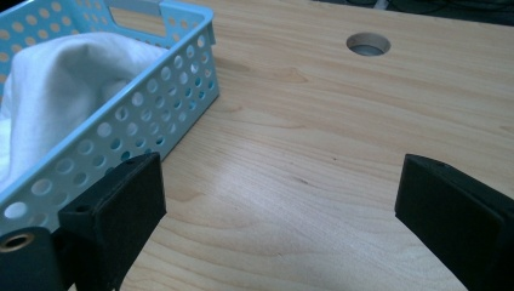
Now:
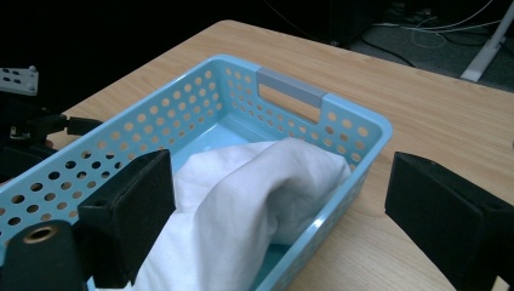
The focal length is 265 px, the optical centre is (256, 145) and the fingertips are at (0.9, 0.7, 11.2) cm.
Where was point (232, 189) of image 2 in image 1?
[25, 59]
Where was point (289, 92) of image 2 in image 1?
[134, 8]
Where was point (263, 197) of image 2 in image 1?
[55, 58]
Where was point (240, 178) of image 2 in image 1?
[33, 49]
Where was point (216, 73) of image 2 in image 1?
[68, 6]
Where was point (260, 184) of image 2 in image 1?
[51, 49]
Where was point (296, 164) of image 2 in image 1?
[109, 43]
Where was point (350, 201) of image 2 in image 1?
[210, 103]
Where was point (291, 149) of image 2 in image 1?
[110, 36]
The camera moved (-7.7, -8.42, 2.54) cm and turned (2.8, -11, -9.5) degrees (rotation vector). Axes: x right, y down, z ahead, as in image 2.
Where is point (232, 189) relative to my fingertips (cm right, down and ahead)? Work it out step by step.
Same point in image 1: (25, 59)
Lens distortion: small
With the camera's turn undone = (25, 59) rotated by (-2.8, 11, 9.5) degrees = (118, 55)
Shift in y = 55 - 189 = -134 px
Pixels from centre = 55 - 145 = -90 px
Depth = (focal length · move down - pixels from centre · move ahead) / shift = (265 · (-8.42) - (-90) · 2.54) / (-134) = (-2231.3 - (-228.6)) / (-134) = -2002.7 / (-134) = 14.9 cm
Right of the camera = (x - centre x) · depth / focal length = (232 - 256) · 14.9 / 265 = -1.3 cm
Down from the camera = (y - centre y) · depth / focal length = (189 - 145) · 14.9 / 265 = 2.5 cm
From the fingertips = (right, down, depth) - fingertips = (-1.3, 2.5, 14.9) - (0.9, 0.7, 11.2) = (-2.2, 1.8, 3.7) cm
Is that point where the fingertips would close? no
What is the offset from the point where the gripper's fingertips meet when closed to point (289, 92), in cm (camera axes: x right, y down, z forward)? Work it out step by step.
Same point in image 1: (134, 8)
Lens distortion: small
With the camera's turn undone = (134, 8) rotated by (-2.8, 11, 9.5) degrees = (214, 19)
Shift in x = 214 - 289 = -75 px
Pixels from centre = 214 - 256 = -42 px
Depth = (focal length · move right - pixels from centre · move ahead) / shift = (265 · (-7.7) - (-42) · 2.54) / (-75) = (-2040.5 - (-106.68)) / (-75) = -1933.82 / (-75) = 25.8 cm
Right of the camera = (x - centre x) · depth / focal length = (289 - 256) · 25.8 / 265 = 3.2 cm
Down from the camera = (y - centre y) · depth / focal length = (92 - 145) · 25.8 / 265 = -5.2 cm
From the fingertips = (right, down, depth) - fingertips = (3.2, -5.2, 25.8) - (0.9, 0.7, 11.2) = (2.3, -5.9, 14.6) cm
Is that point where the fingertips would close? no
